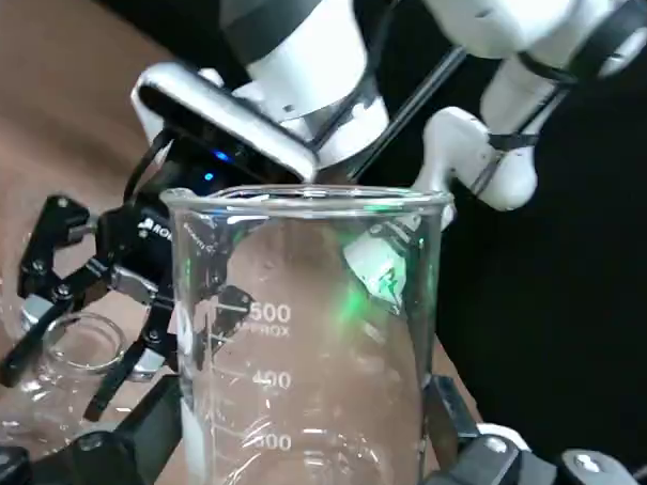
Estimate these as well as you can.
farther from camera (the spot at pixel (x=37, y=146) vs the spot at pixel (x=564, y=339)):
The spot at pixel (x=564, y=339)
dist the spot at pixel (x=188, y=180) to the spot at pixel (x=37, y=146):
36.7 centimeters
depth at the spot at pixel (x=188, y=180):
30.1 centimeters
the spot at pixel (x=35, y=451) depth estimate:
29.6 centimeters
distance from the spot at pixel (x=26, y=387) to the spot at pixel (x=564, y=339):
80.3 centimeters
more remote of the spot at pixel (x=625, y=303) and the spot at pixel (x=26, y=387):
The spot at pixel (x=625, y=303)
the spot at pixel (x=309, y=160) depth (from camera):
27.3 centimeters
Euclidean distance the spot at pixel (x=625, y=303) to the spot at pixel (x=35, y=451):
82.9 centimeters
